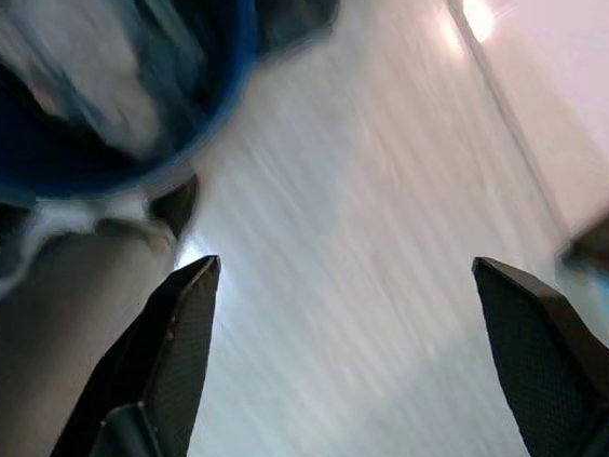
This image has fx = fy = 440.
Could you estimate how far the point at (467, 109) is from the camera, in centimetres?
64.6 centimetres, roughly.
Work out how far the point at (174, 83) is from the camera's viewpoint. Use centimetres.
It's 42.6 centimetres away.
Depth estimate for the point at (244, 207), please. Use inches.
It's roughly 23.7 inches from the lens.
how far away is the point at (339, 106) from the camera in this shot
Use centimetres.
Around 61.1 centimetres.
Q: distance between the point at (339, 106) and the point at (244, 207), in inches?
Around 7.7 inches, point to point.
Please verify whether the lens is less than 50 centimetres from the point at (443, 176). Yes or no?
No.
